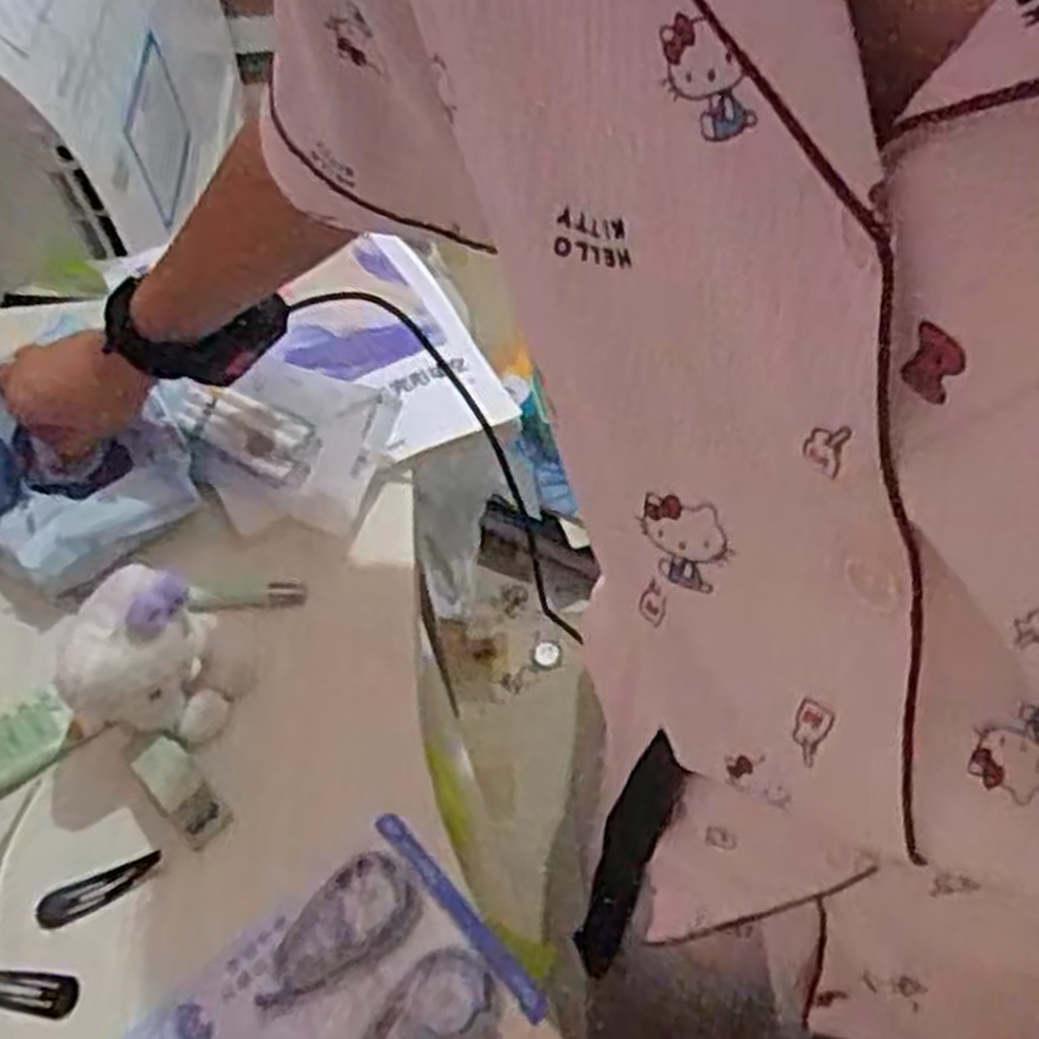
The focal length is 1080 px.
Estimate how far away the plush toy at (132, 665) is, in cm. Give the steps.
Endpoints: (142, 563), (142, 735)
Actual size ~ 9.3 cm
Size in the image = 735 - 563 = 172 px
Depth = focal length * actual size / size in the image = 1080 * 9.3 / 172 = 58.4 cm
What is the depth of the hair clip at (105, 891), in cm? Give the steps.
Endpoints: (34, 916), (161, 858)
Actual size ~ 7.3 cm
Size in the image = sqrt((161 - 34)**2 + (916 - 858)**2) = 140 px
Depth = focal length * actual size / size in the image = 1080 * 7.3 / 140 = 56.3 cm
